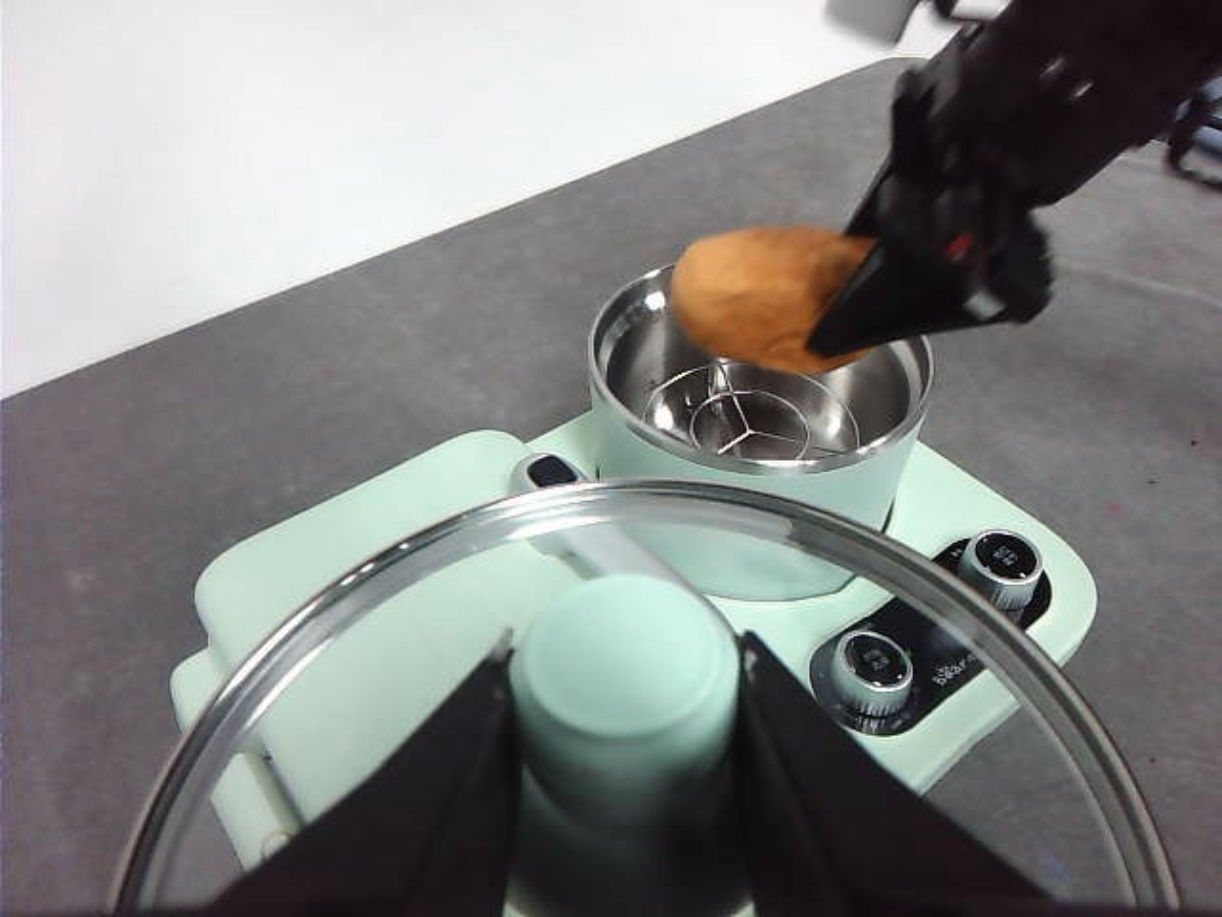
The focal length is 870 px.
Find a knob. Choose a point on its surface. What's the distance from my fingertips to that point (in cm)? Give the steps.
Where the fingertips would meet: at (632, 667), depth: about 12.3 cm
Knob: at (871, 669), depth: about 35.2 cm
Ahead = object depth - fingertip depth = 35.2 - 12.3 = 22.9 cm
Right of the fingertips: about 9.9 cm
Down from the fingertips: about 5.5 cm
Total distance = sqrt(ahead^2 + right^2 + down^2) = sqrt(22.9^2 + 9.9^2 + 5.5^2) = 25.5 cm
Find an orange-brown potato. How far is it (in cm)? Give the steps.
Location: (753, 291)
Opposite edges: (670, 287), (828, 301)
Size in pixels = sqrt((828 - 670)^2 + (301 - 287)^2) = 159 px
True size: about 7.3 cm
Depth = focal length * true size / size in pixels = 870 * 7.3 / 159 = 39.9 cm
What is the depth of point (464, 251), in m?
0.723
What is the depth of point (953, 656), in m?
0.370
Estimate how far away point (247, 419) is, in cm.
58.2
